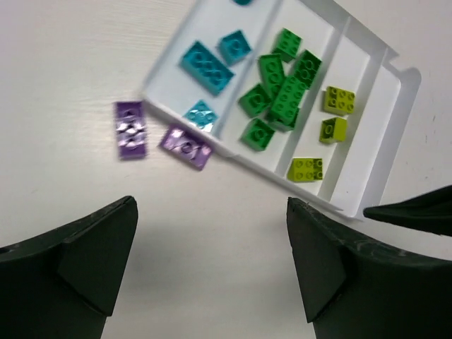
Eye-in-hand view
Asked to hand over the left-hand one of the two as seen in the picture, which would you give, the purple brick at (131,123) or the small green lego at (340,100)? The purple brick
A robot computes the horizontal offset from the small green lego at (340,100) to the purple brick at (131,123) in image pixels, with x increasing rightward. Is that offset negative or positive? Negative
